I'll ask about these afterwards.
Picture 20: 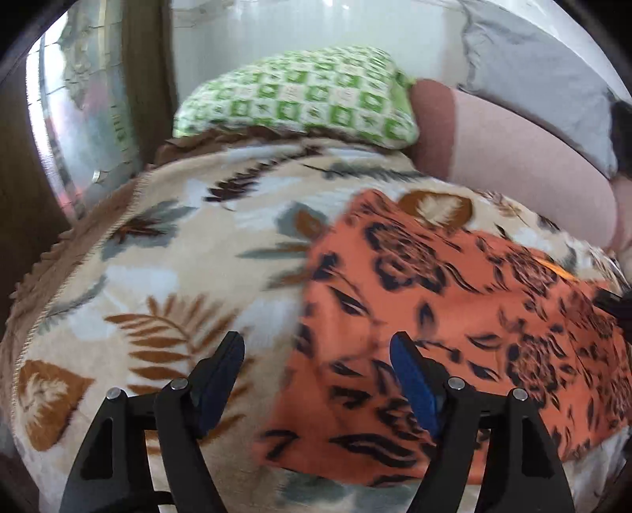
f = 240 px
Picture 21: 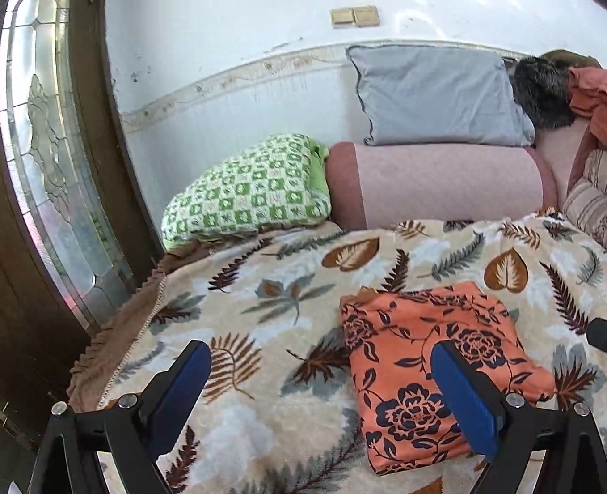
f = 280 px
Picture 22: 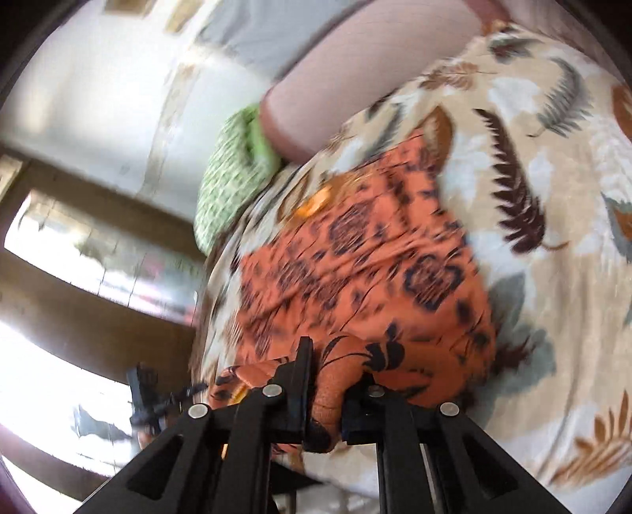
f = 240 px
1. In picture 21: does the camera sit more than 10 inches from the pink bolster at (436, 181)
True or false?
True
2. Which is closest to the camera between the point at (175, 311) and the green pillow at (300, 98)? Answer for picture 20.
Comparing the point at (175, 311) and the green pillow at (300, 98), the smaller distance from the camera belongs to the point at (175, 311).
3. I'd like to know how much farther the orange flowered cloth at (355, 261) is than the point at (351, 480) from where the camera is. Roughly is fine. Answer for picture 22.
The camera's distance to the orange flowered cloth at (355, 261) is greater than its distance to the point at (351, 480) by 4 inches.
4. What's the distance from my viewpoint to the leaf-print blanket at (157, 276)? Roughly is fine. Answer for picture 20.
The distance between the lens and the leaf-print blanket at (157, 276) is 8 inches.
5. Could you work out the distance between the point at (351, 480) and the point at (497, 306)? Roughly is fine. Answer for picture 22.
Measured in 3D, the distance from the point at (351, 480) to the point at (497, 306) is 10 inches.
